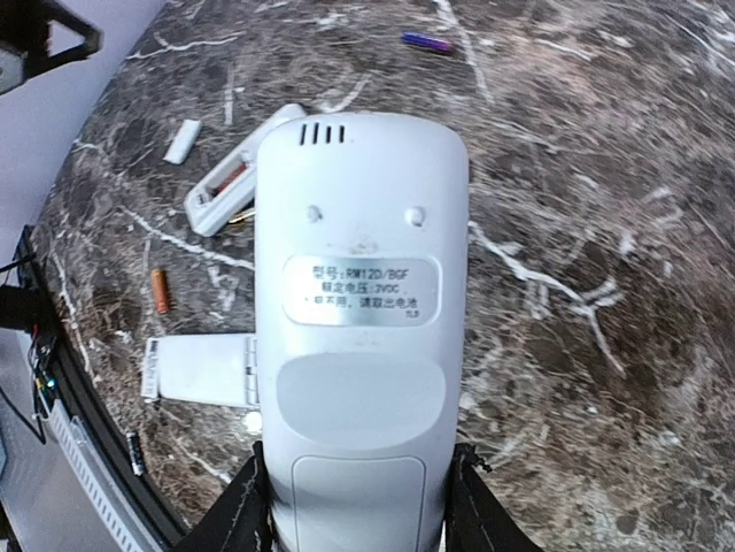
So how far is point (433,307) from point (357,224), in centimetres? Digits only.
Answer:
2.0
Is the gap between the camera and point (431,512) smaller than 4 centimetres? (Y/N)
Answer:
N
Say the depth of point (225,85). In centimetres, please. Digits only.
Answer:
36.4
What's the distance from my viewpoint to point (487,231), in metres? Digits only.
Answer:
0.234
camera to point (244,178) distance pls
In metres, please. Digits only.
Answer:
0.296
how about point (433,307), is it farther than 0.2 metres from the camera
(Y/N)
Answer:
N
